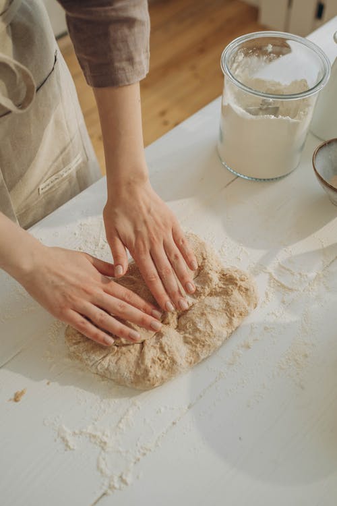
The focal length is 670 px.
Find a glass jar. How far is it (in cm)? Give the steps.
Position in the image: (269, 102)
Endpoints: (250, 179), (284, 33)
Size in the image = sqrt((284 - 250)^2 + (179 - 33)^2) = 150 px
True size: about 20.6 cm
Depth = focal length * true size / size in the image = 670 * 20.6 / 150 = 92.0 cm
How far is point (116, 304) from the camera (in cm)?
82.0
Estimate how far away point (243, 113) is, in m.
0.895
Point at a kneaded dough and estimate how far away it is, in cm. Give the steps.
Position in the image: (176, 328)
Endpoints: (96, 373), (251, 278)
Size in the image = sqrt((251 - 96)^2 + (373 - 278)^2) = 182 px
True size: about 22.3 cm
Depth = focal length * true size / size in the image = 670 * 22.3 / 182 = 82.1 cm
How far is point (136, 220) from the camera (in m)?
0.876
